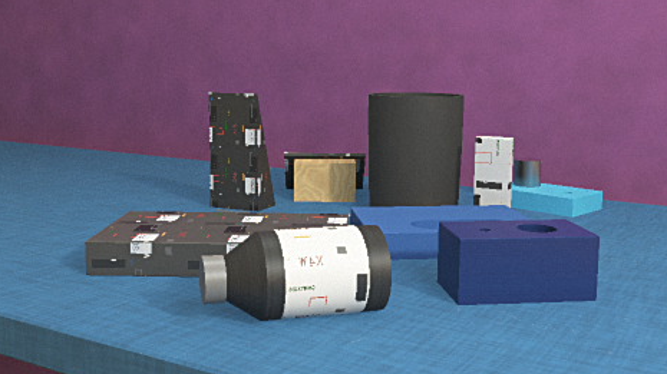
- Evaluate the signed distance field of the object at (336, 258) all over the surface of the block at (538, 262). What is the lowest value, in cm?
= 6
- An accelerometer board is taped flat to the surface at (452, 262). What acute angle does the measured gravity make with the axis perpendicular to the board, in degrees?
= 90
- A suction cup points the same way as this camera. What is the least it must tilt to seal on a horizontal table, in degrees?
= 80
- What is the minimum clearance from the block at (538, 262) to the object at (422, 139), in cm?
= 22
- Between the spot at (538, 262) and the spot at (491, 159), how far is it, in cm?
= 26
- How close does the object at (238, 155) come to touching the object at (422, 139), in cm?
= 11
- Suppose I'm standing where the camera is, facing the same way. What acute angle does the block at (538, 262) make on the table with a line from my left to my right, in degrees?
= 7
